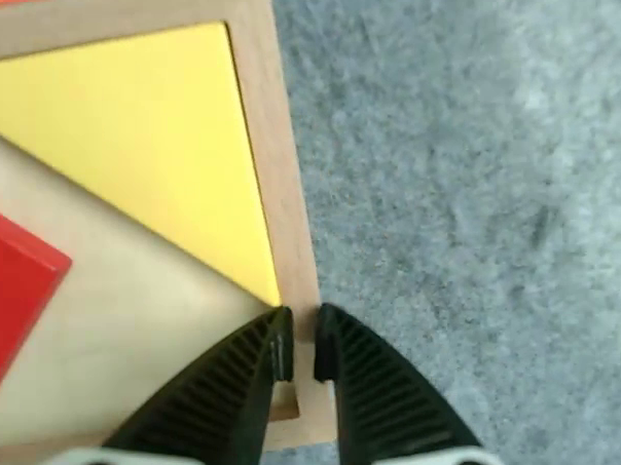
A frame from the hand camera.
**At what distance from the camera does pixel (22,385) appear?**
The camera is 13.3 cm from pixel (22,385).

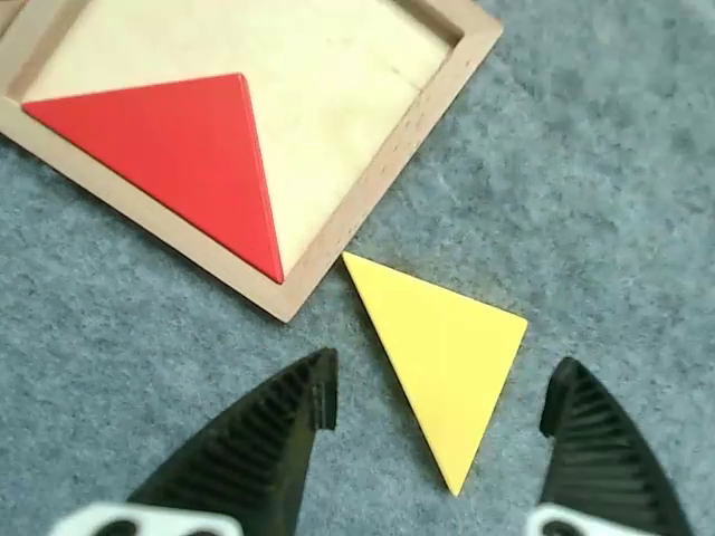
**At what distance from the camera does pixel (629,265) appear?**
The camera is 17.9 cm from pixel (629,265).

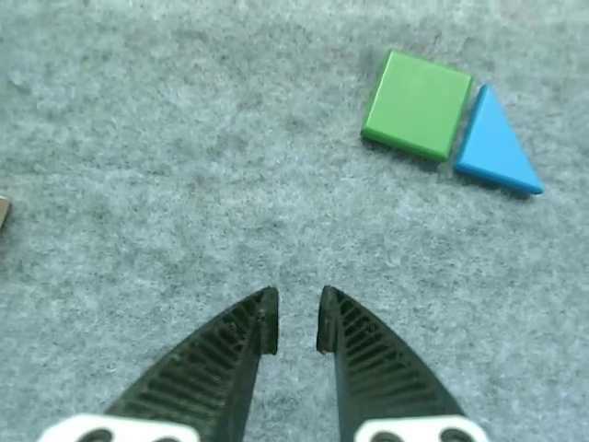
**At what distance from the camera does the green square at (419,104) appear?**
The camera is 16.4 cm from the green square at (419,104).

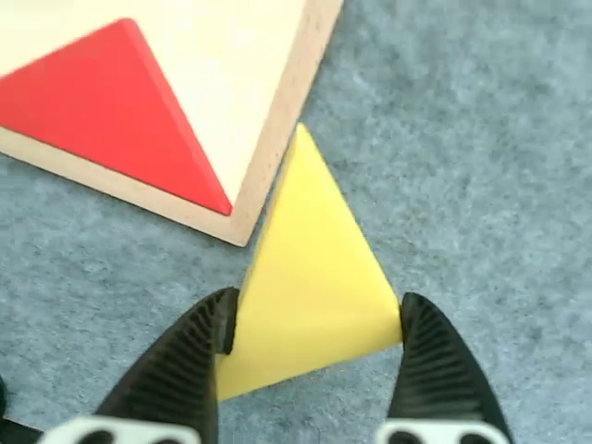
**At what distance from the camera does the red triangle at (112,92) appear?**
The camera is 13.7 cm from the red triangle at (112,92).

